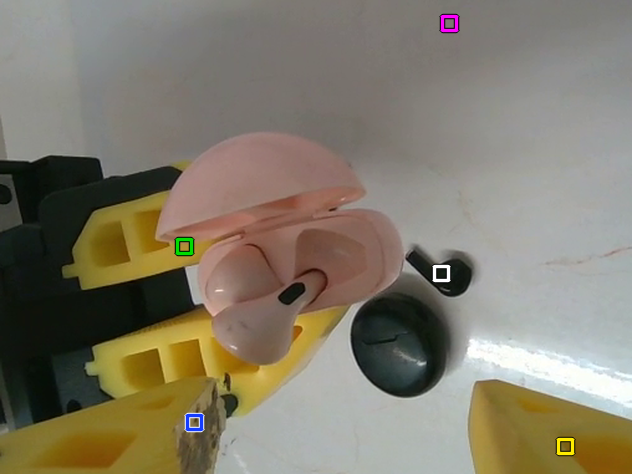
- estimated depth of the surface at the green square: 12.1 centimeters.
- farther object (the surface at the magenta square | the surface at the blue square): The surface at the magenta square.
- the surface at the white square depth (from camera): 21.2 centimeters.
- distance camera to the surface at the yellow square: 6.7 centimeters.
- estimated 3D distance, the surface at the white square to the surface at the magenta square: 10.5 centimeters.
